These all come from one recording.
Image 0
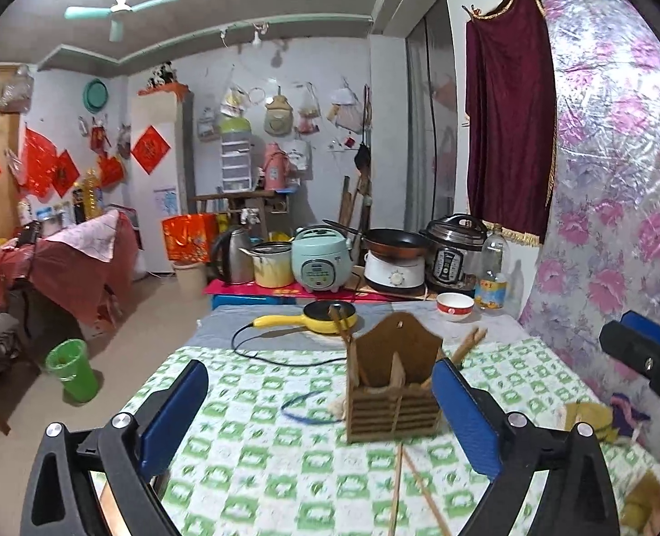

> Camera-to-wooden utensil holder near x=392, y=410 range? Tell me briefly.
About 34.5 cm from the camera.
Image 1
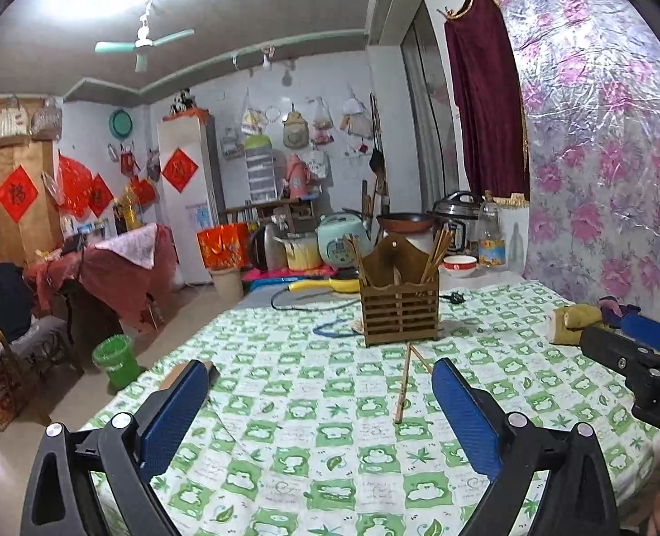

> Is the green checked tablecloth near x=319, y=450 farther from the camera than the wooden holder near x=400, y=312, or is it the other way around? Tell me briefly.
the wooden holder
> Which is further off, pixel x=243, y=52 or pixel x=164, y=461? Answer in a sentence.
That would be pixel x=243, y=52.
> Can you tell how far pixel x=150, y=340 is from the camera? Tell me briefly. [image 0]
Depth: 139.9 cm.
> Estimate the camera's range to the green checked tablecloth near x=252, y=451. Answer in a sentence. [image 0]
I'd say 33.6 cm.
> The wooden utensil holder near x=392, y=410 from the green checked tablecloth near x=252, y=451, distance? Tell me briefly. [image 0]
21.6 cm
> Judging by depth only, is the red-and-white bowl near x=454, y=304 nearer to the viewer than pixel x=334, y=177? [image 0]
yes
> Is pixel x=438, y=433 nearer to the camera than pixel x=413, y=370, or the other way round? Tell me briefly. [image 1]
Looks like pixel x=438, y=433.
